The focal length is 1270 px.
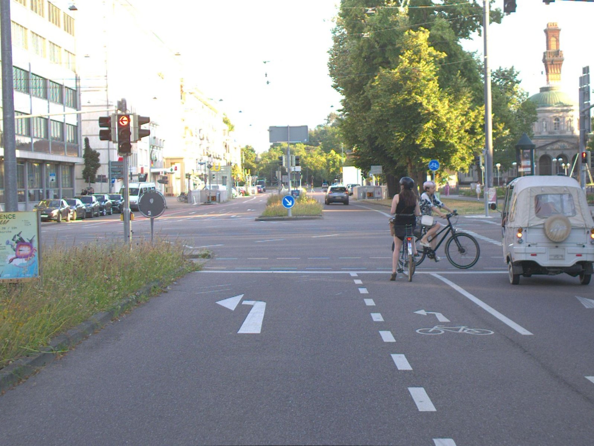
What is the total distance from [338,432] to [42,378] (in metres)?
3.09

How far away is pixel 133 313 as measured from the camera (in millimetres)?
15254

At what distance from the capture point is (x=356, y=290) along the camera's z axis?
19248mm

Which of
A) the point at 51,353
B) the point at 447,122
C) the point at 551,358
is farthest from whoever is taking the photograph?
the point at 447,122

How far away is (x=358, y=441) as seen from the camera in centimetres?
787

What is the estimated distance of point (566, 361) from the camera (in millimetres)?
11498

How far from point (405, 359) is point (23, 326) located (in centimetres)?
341

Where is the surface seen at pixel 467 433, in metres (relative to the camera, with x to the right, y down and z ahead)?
(1.08, 1.32, 8.08)

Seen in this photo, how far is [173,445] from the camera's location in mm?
7604

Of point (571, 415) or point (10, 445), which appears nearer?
point (10, 445)

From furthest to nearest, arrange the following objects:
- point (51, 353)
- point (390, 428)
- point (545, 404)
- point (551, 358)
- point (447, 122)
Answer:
point (447, 122) > point (551, 358) > point (51, 353) > point (545, 404) > point (390, 428)

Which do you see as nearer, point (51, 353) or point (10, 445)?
point (10, 445)

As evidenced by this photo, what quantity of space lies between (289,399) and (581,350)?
4.07 metres

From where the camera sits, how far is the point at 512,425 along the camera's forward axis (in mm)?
8362

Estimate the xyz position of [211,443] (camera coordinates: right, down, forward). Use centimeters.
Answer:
(-52, 133, 774)

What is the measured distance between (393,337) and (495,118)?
68266mm

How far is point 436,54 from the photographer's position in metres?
78.2

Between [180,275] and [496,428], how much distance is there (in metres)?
11.8

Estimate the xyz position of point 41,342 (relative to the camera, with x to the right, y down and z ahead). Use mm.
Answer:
(-2223, 1037, 11073)

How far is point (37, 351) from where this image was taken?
35.2 feet

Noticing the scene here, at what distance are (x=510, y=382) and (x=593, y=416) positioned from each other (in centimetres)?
156

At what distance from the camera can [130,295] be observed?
15.8m
